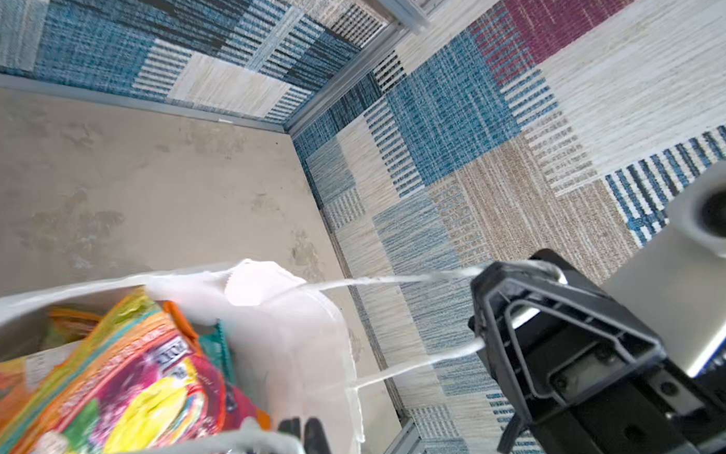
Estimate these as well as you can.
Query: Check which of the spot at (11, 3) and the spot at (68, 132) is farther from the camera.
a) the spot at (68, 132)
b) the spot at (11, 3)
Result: a)
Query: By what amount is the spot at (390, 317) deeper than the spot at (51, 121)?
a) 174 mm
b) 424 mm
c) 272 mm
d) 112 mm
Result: b)
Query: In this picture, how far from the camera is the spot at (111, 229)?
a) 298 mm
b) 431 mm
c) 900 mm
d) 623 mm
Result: b)
